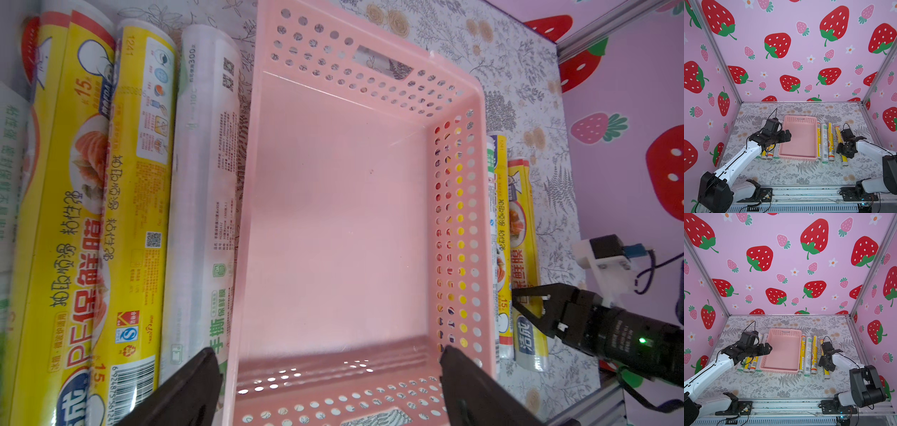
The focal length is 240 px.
- Up or down, in the image from the gripper's camera, to point the fingers at the pink basket near (481,111)?
(1) up
(2) down
- (1)
- How far left or right should I steer the arm to line up with the pink basket near (481,111)?
(1) 0.166m right
(2) 0.166m left
- (1)
- If the end effector travels 0.1m straight along where it's pointed, does it stop short of the pink basket near (481,111)?
(1) Yes
(2) No
- (1)
